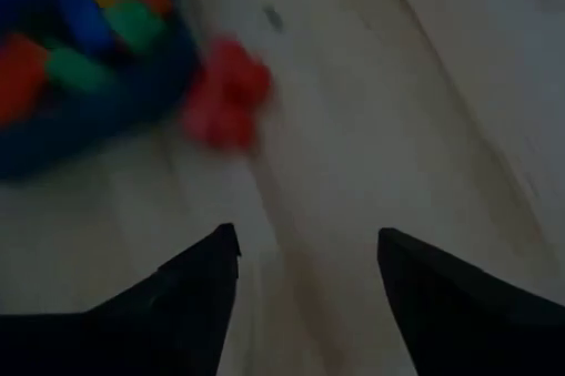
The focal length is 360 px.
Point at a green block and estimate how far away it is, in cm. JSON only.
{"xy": [135, 22], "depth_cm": 21.6}
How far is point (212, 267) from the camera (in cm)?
7.7
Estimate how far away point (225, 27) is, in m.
0.251
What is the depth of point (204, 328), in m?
0.074
